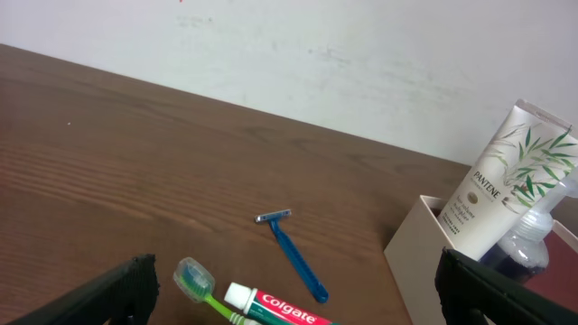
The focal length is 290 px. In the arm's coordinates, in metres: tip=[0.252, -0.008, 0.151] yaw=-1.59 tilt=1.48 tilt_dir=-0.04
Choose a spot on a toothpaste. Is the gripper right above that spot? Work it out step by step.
Toothpaste: at (281, 308)
Going straight down, the gripper lands: below the picture
Offset right in the picture: about 0.036 m
Offset up in the picture: about 0.082 m
Picture right, in the arm's axes = (cos(yaw), sin(yaw)) = (cos(-1.59), sin(-1.59)) = (-0.019, -1.000)
Picture up, in the arm's axes = (-sin(yaw), cos(yaw)) = (1.000, -0.019)
Move = offset right * picture right + offset up * picture up = 0.036 * (-0.019, -1.000) + 0.082 * (1.000, -0.019) = (0.081, -0.038) m
Target = tip + move = (0.252, -0.008) + (0.081, -0.038) = (0.333, -0.046) m
Length of the move = sqrt(0.081^2 + (-0.038)^2) = 0.089 m
Lined up (within 0.02 m)? 0.089 >= 0.02, so no
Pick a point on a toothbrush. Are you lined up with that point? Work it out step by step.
Toothbrush: at (194, 274)
Going straight down, the gripper lands: below the picture
Offset right in the picture: about -0.040 m
Offset up in the picture: about 0.098 m
Picture right, in the arm's axes = (cos(yaw), sin(yaw)) = (cos(-1.59), sin(-1.59)) = (-0.019, -1.000)
Picture up, in the arm's axes = (-sin(yaw), cos(yaw)) = (1.000, -0.019)
Move = offset right * picture right + offset up * picture up = -0.040 * (-0.019, -1.000) + 0.098 * (1.000, -0.019) = (0.099, 0.038) m
Target = tip + move = (0.252, -0.008) + (0.099, 0.038) = (0.351, 0.030) m
Length of the move = sqrt(0.099^2 + 0.038^2) = 0.106 m
Lined up (within 0.02 m)? 0.106 >= 0.02, so no
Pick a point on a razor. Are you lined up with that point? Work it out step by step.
Razor: at (293, 253)
Going straight down, the gripper lands: below the picture
Offset right in the picture: about 0.051 m
Offset up in the picture: about 0.154 m
Picture right, in the arm's axes = (cos(yaw), sin(yaw)) = (cos(-1.59), sin(-1.59)) = (-0.019, -1.000)
Picture up, in the arm's axes = (-sin(yaw), cos(yaw)) = (1.000, -0.019)
Move = offset right * picture right + offset up * picture up = 0.051 * (-0.019, -1.000) + 0.154 * (1.000, -0.019) = (0.153, -0.054) m
Target = tip + move = (0.252, -0.008) + (0.153, -0.054) = (0.405, -0.062) m
Length of the move = sqrt(0.153^2 + (-0.054)^2) = 0.162 m
Lined up (within 0.02 m)? 0.162 >= 0.02, so no
